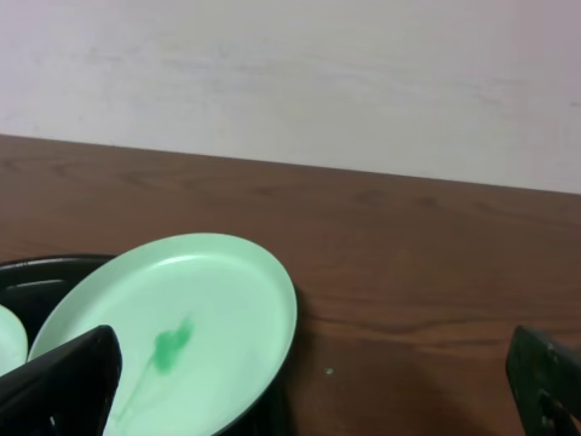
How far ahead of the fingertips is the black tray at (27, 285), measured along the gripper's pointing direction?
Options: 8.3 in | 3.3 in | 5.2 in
8.3 in
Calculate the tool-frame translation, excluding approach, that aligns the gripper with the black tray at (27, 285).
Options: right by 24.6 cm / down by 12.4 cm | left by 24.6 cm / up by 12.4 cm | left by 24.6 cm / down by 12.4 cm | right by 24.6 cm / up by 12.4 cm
left by 24.6 cm / down by 12.4 cm
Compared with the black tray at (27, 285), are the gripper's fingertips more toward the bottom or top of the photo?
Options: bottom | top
bottom
